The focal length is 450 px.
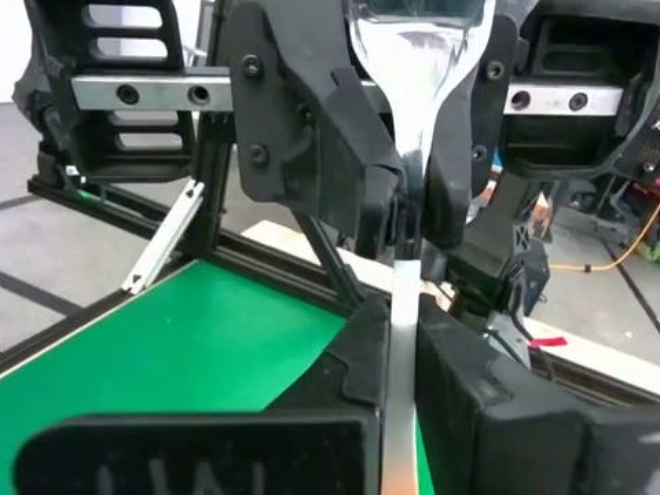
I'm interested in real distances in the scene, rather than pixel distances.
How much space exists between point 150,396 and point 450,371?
383 mm

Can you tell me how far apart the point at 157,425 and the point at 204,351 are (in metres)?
0.446

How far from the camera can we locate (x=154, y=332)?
468 millimetres

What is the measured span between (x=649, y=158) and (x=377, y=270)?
10.813 feet

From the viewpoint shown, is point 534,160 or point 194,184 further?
point 194,184

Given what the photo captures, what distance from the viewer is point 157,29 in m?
0.138

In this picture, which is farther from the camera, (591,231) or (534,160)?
(591,231)

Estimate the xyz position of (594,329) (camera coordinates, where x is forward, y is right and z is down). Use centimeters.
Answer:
(230.3, 142.9, 44.2)

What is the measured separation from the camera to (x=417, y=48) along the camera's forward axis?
0.107m

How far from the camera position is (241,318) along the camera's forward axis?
1.709ft

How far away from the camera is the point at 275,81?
0.121 metres

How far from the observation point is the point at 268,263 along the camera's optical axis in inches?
24.54

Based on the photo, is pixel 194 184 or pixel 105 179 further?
pixel 194 184

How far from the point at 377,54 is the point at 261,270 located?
50.5cm

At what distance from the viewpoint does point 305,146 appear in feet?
0.416

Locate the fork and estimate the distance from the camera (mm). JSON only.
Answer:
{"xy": [411, 55], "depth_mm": 106}

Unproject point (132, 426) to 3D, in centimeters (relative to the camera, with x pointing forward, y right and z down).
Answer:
(3.6, -1.5, 1.4)

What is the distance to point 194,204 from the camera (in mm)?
578
